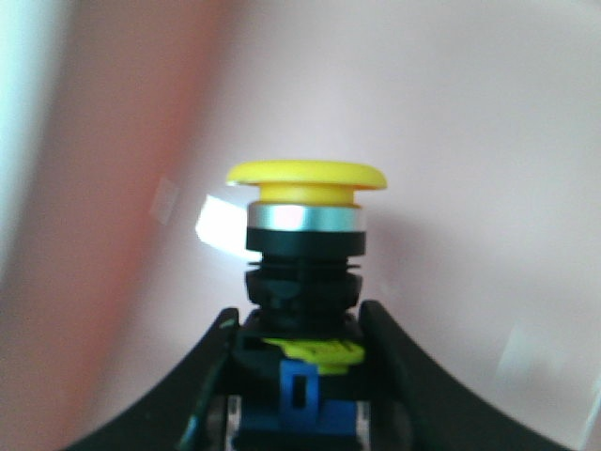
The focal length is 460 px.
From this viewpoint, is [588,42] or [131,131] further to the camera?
[588,42]

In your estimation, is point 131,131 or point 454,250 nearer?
point 131,131

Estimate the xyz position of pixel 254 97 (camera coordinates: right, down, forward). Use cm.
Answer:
(-1.9, -5.2, 20.4)

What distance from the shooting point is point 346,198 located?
104mm

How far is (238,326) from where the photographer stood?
105 mm

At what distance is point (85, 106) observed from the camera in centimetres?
12.2

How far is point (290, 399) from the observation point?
0.242 feet

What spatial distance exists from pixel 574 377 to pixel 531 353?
22 mm

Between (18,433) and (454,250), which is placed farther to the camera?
(454,250)

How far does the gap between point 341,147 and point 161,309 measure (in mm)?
107

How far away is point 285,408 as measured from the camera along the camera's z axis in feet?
0.234

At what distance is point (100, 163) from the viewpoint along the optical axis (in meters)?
0.138

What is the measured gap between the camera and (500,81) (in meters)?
0.207

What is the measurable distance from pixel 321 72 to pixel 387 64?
0.097 ft

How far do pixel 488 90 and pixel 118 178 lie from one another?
0.160 meters

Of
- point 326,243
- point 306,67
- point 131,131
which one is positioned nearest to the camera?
point 326,243

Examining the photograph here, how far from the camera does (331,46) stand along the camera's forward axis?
0.205 metres

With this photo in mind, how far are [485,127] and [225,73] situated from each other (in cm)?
11.8

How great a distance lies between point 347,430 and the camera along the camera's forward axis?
2.55 inches

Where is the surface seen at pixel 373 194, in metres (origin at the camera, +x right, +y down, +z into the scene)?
(0.034, -0.009, 0.206)

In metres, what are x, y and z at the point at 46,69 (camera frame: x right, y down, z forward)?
(-0.057, -0.033, 0.105)

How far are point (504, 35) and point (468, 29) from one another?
17 millimetres

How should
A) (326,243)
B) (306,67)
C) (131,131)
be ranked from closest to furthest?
(326,243) → (131,131) → (306,67)
